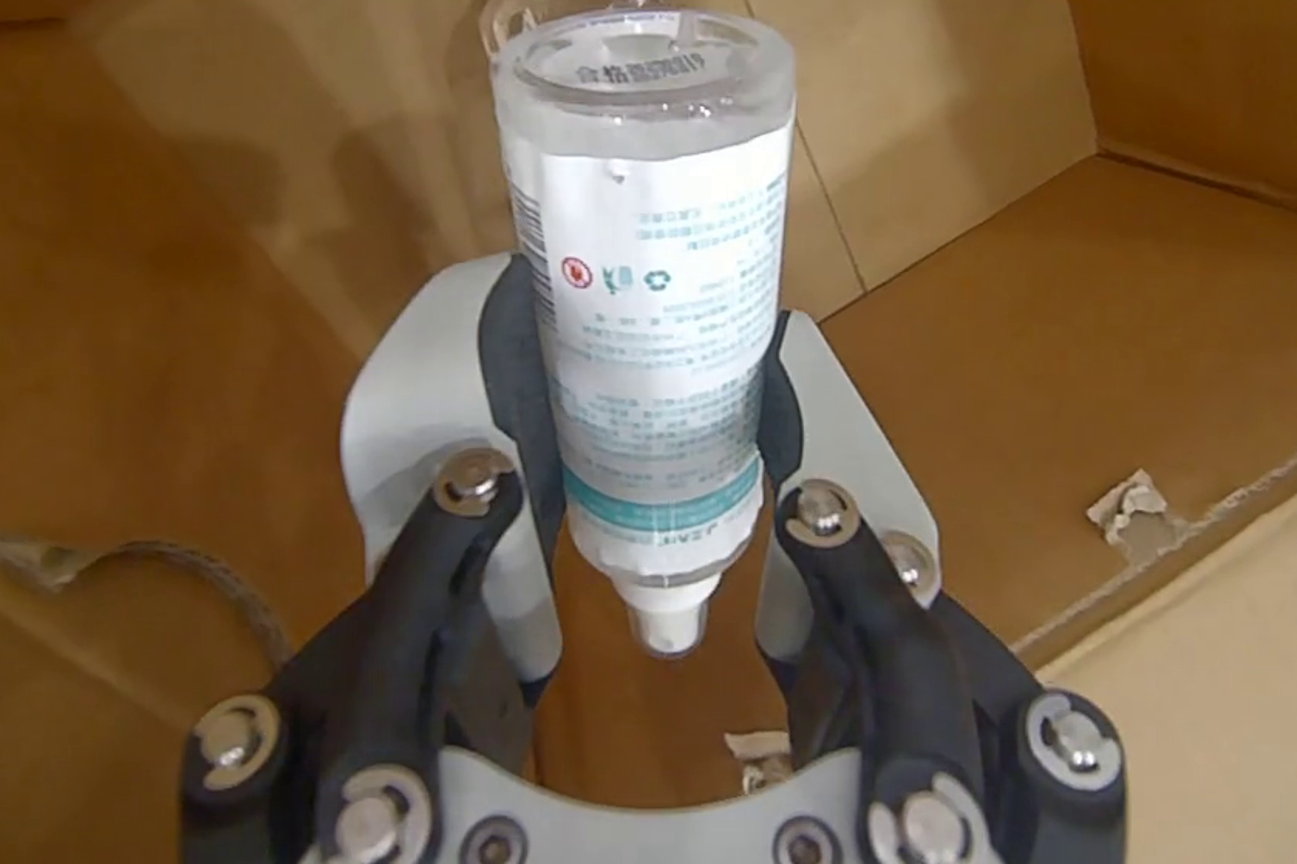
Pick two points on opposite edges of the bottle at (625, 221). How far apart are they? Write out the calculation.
Real size ≈ 3.8 cm
Edges: (519, 239), (786, 195)
Size in pixels = √((786 - 519)² + (239 - 195)²) = 271 px
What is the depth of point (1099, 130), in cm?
29.2
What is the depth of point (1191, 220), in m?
0.245
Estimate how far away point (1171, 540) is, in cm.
17.5
